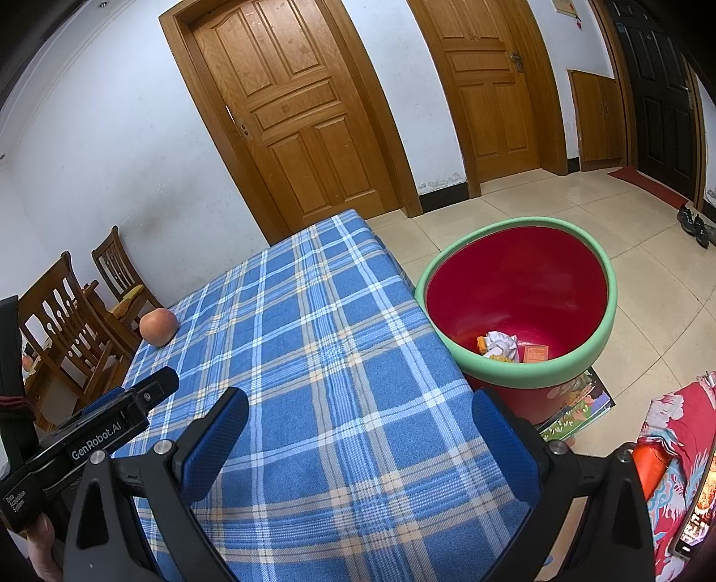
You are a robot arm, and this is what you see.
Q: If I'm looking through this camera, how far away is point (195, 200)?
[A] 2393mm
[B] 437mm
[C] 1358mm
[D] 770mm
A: C
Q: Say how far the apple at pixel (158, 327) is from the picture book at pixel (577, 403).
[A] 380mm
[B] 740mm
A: B
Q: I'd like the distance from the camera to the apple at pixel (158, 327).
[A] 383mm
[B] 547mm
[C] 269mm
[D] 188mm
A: A
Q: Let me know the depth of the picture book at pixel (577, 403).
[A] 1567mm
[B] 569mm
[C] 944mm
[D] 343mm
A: D
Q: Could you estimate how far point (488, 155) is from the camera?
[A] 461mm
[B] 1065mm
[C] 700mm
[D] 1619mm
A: D
